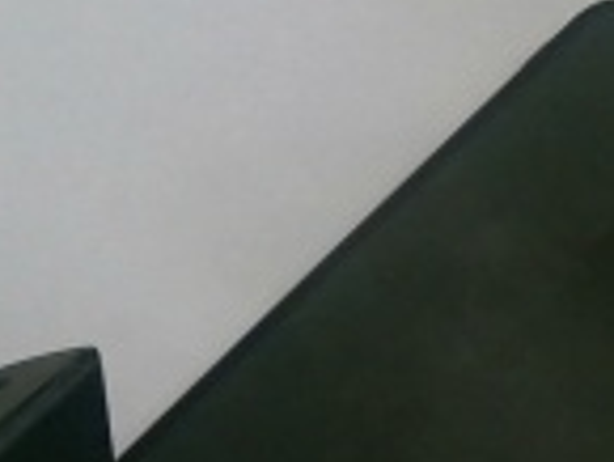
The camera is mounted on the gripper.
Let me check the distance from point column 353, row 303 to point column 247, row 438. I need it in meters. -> 0.029 meters
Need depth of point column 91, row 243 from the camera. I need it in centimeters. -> 18.3 centimeters
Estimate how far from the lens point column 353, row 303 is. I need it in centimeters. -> 15.8 centimeters
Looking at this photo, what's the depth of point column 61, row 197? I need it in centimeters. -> 18.8 centimeters
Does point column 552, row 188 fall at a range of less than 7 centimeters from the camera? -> no
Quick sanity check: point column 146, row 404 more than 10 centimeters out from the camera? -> yes
